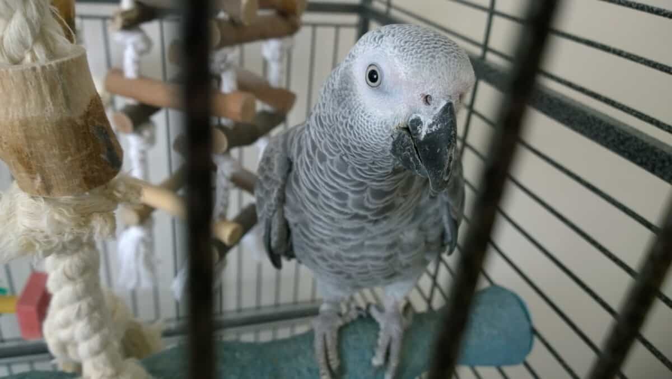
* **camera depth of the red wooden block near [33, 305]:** 33.3 centimetres
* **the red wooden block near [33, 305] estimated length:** 4.2 centimetres
